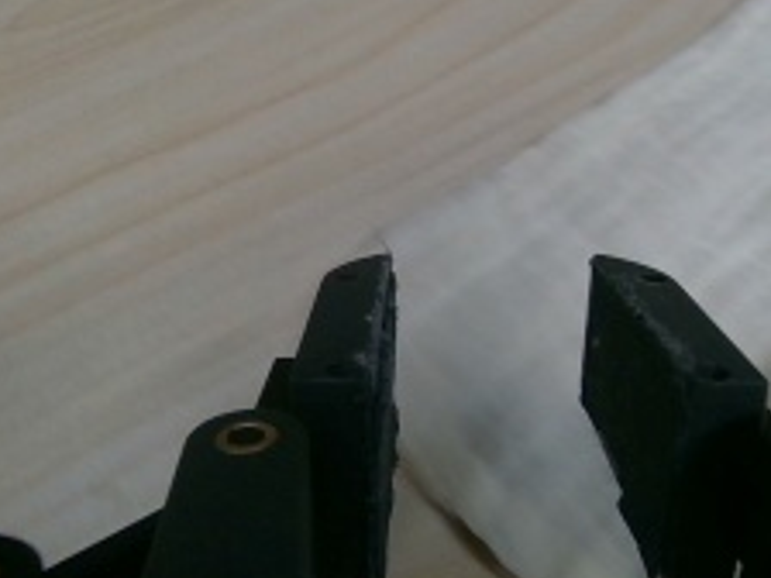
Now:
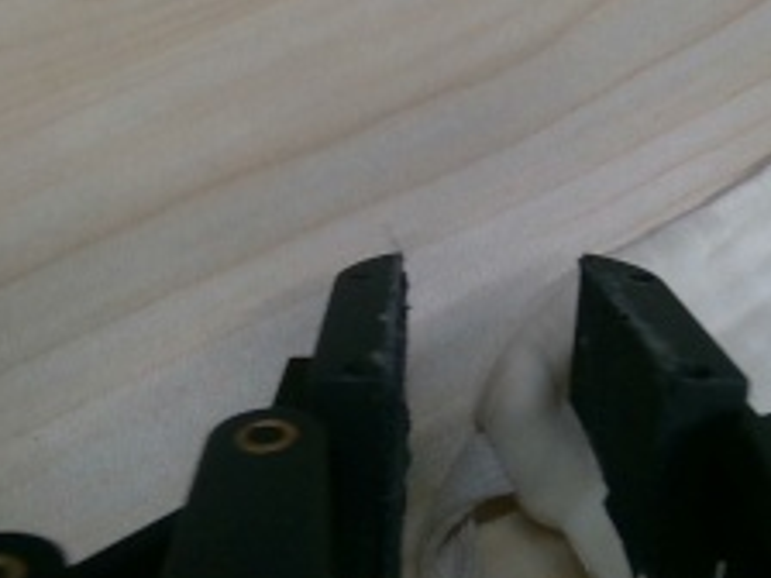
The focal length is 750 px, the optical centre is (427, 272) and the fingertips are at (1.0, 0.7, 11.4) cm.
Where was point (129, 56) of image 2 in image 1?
[45, 74]
